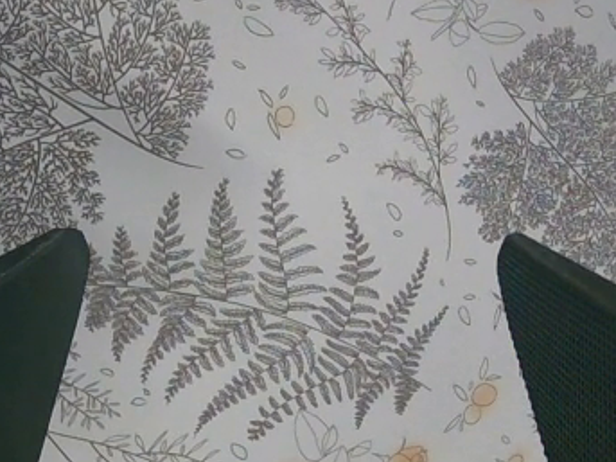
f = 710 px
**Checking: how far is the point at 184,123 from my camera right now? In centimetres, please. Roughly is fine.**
~23 cm.

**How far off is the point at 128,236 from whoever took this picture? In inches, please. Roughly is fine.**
~9 in.

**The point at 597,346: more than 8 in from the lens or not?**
No.

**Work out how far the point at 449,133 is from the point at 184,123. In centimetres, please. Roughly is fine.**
~10 cm.

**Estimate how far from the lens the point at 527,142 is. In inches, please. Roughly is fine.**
~11 in.

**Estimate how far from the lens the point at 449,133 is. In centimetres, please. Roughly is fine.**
~27 cm.

